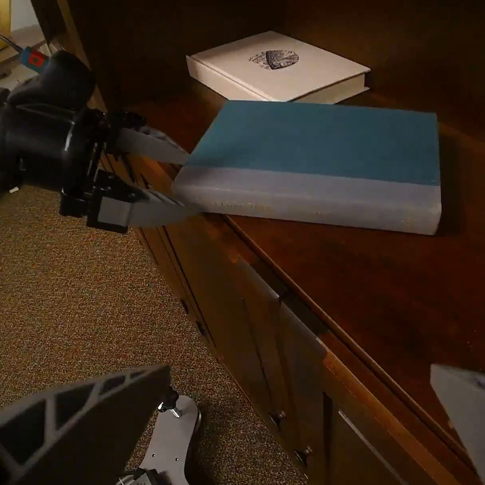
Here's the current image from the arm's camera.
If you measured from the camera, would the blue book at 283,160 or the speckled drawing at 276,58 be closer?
blue book

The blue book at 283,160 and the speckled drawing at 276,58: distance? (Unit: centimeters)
26.1

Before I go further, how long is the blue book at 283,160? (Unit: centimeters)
23.8

